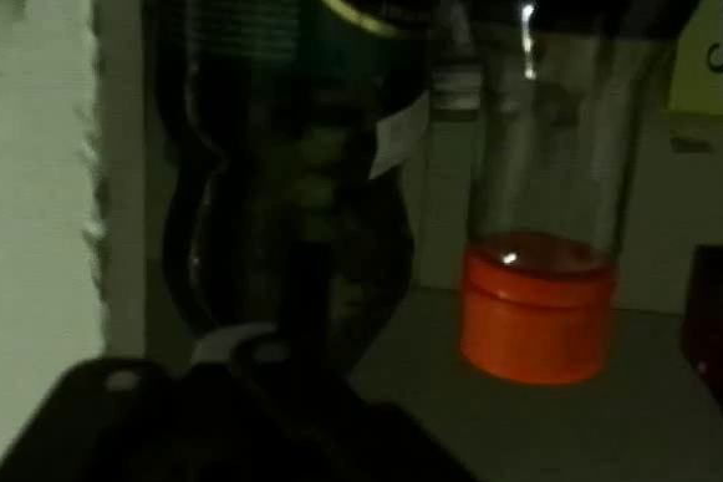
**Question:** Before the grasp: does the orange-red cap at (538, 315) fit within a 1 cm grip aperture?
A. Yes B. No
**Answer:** B

